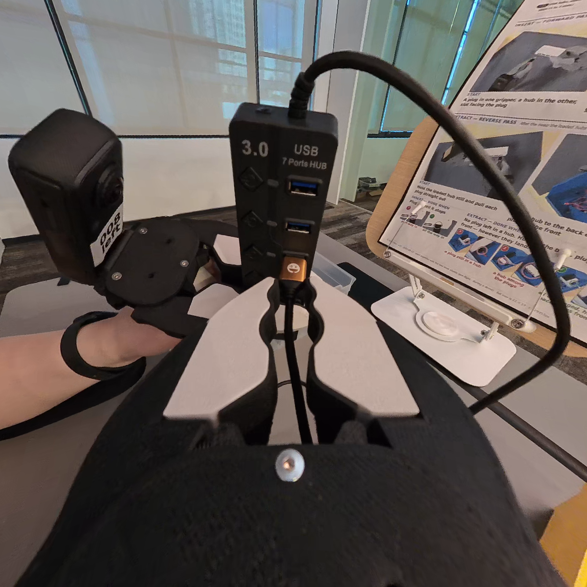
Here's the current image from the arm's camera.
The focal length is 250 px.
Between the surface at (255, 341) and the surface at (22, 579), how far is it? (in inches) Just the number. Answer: 2.5
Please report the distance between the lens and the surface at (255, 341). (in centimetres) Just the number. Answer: 8.7
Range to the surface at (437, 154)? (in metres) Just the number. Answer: 0.367
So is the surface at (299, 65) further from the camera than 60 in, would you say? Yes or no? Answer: yes
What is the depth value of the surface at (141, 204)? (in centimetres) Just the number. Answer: 243.1
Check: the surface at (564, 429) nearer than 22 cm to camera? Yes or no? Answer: no
